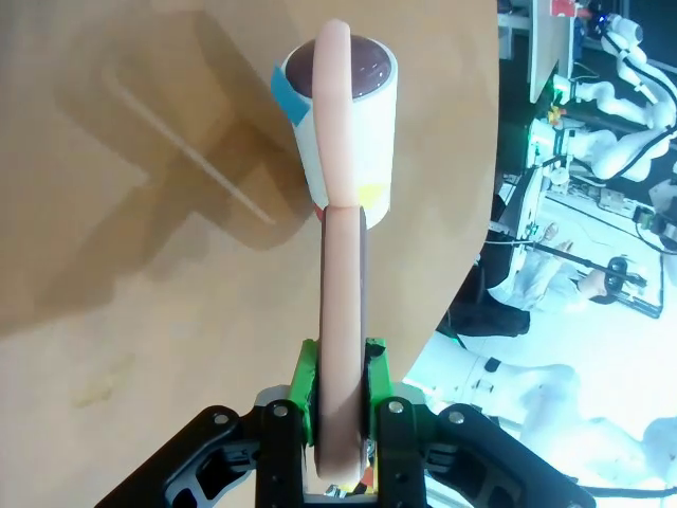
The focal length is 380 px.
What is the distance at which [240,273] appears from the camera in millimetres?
206

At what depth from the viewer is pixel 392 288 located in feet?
1.274

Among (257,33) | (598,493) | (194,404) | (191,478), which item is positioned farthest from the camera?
(598,493)

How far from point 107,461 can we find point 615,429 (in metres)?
0.815

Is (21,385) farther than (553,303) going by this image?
No

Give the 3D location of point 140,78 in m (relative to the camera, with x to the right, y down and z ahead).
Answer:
(-0.077, -0.070, 0.124)

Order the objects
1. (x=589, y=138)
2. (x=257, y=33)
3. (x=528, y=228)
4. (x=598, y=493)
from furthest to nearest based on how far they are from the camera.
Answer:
1. (x=528, y=228)
2. (x=589, y=138)
3. (x=598, y=493)
4. (x=257, y=33)

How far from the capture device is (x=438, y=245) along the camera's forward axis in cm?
46.8

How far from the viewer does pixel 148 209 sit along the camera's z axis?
5.79 inches

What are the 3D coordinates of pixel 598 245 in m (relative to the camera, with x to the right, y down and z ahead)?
(2.619, -0.151, 3.237)

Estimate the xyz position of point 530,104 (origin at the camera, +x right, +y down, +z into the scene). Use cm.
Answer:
(78.8, -63.6, 134.2)

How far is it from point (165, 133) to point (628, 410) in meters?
3.374

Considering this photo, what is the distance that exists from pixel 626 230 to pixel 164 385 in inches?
173.43

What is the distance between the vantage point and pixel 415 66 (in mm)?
287

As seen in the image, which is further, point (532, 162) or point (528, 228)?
point (528, 228)

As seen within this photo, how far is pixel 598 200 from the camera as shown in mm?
3683

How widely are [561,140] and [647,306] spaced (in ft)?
8.073

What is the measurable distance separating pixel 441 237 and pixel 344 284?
0.355 metres

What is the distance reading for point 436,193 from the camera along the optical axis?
0.409 metres

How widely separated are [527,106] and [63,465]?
1.696 m

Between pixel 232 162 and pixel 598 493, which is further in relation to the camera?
pixel 598 493

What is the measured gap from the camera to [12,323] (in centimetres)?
10.6

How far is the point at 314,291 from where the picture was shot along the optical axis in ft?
0.884
